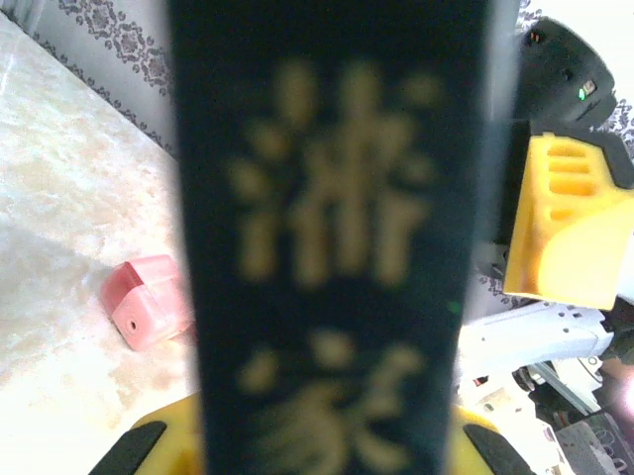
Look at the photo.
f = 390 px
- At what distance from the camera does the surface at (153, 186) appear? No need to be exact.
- 0.56 m
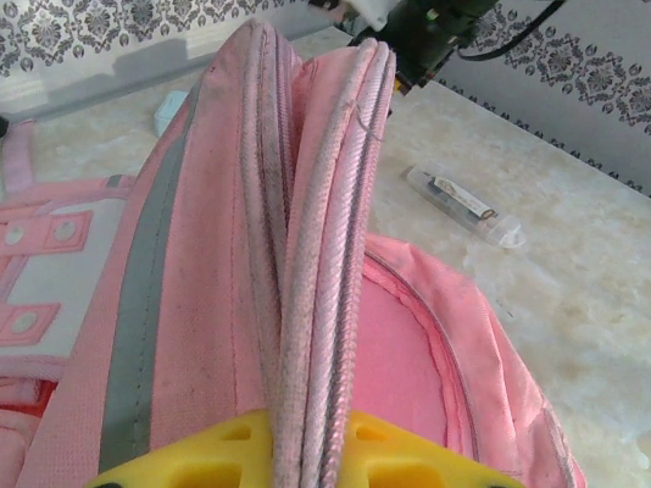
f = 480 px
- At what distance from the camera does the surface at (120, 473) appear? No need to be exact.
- 0.07 m
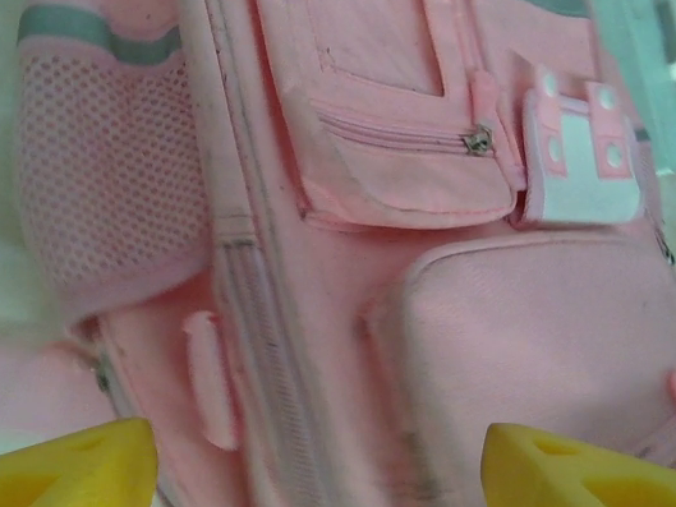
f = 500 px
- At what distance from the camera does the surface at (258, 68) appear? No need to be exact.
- 0.15 m
